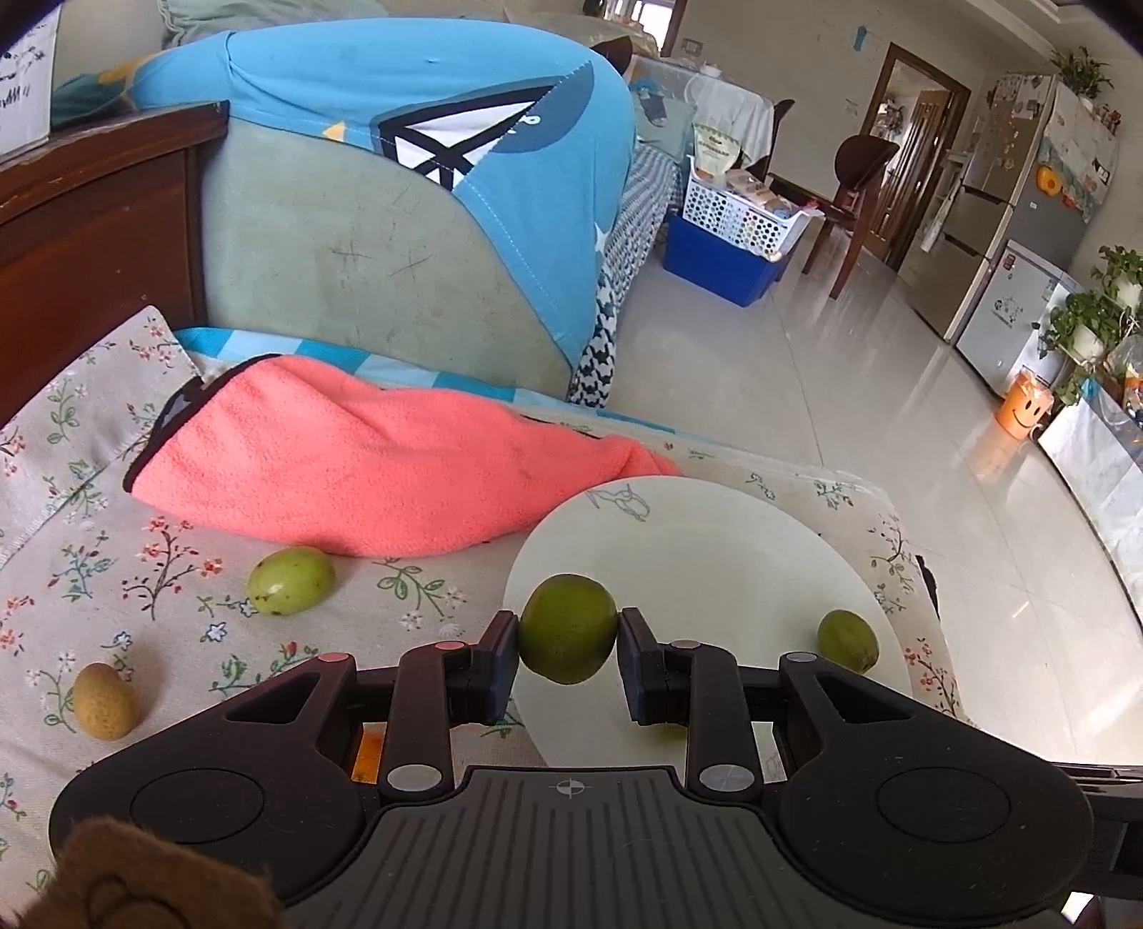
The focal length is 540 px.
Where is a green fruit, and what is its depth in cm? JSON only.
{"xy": [569, 624], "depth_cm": 13.4}
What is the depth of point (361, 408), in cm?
26.2
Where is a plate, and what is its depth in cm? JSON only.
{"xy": [712, 562], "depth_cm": 26.7}
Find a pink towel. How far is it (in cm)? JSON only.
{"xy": [291, 449], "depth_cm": 23.0}
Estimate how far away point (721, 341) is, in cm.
133.1
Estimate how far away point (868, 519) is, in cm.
33.7
